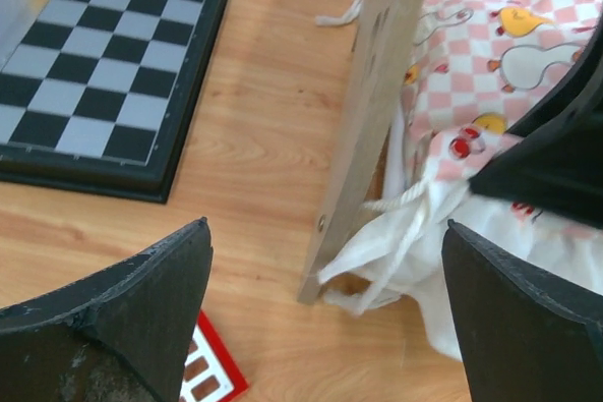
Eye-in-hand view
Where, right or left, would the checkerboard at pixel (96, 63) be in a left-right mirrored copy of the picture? right
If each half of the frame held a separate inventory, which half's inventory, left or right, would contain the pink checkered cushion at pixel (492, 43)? right
